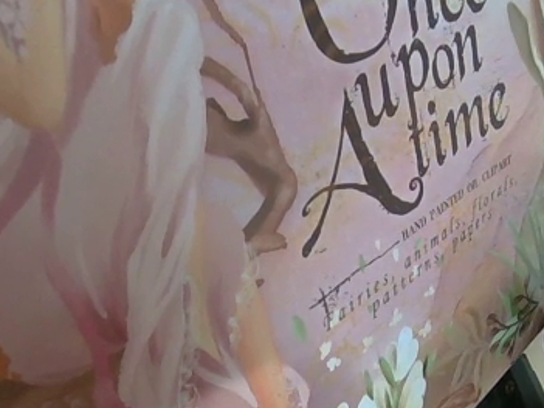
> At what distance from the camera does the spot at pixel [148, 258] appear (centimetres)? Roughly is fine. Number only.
9
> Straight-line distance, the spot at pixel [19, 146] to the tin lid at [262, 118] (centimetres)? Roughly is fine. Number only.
4
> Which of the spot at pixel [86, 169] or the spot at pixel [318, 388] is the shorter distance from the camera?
spot at pixel [86, 169]
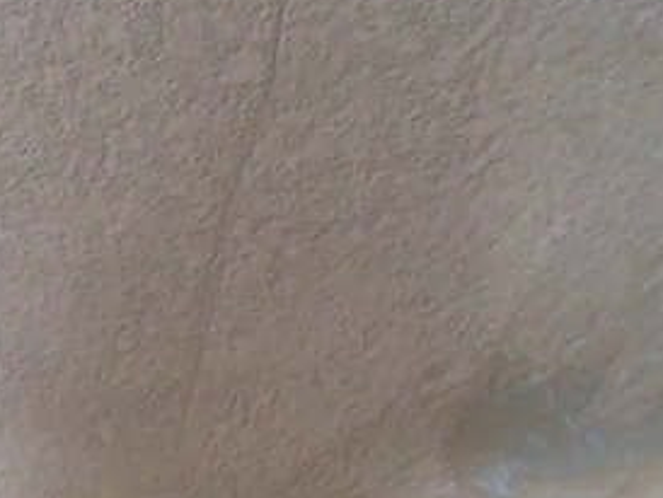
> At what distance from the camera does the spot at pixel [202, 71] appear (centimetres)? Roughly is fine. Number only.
7
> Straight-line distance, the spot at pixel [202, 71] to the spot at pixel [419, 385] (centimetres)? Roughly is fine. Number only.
3
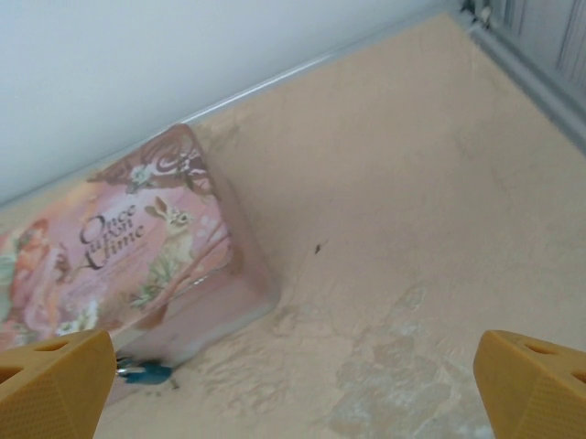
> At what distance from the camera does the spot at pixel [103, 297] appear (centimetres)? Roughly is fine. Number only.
26
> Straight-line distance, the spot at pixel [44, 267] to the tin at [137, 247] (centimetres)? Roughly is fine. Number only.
10
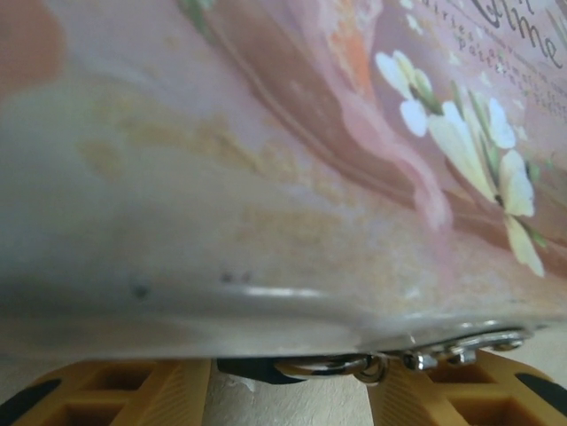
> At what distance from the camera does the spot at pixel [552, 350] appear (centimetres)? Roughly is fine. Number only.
22
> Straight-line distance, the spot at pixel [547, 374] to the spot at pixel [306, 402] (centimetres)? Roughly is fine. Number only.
18
